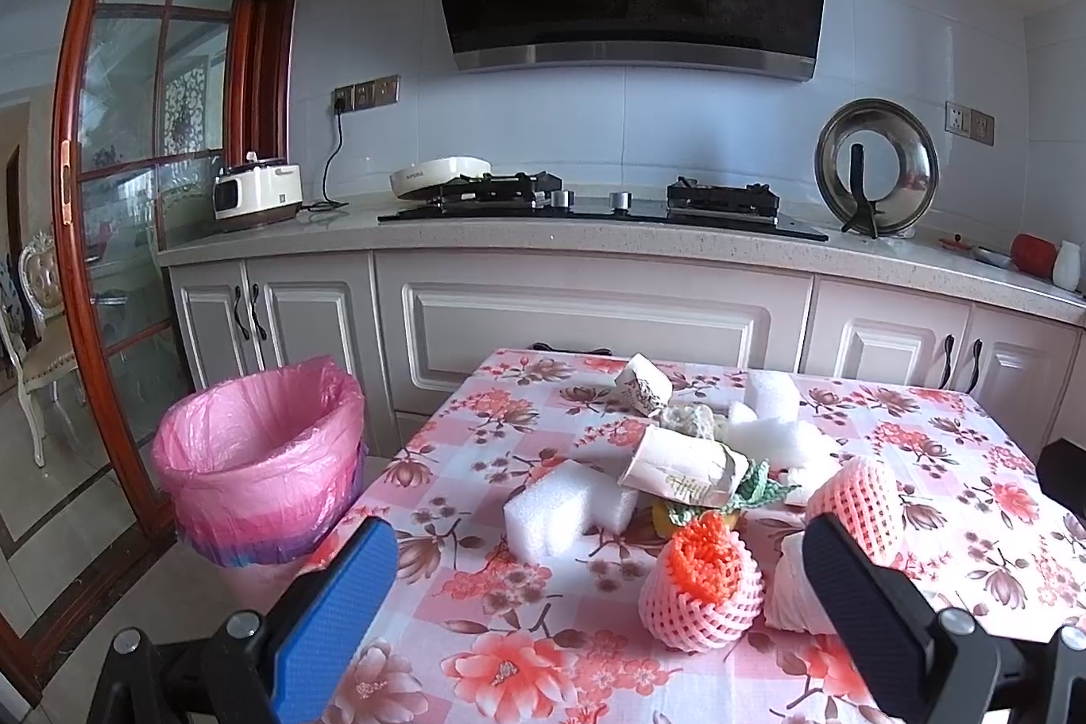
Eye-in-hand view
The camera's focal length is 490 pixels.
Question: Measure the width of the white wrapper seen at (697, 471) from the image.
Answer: 0.051 meters

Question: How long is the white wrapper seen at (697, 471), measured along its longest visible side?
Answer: 0.085 meters

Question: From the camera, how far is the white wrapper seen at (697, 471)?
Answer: 0.368 meters

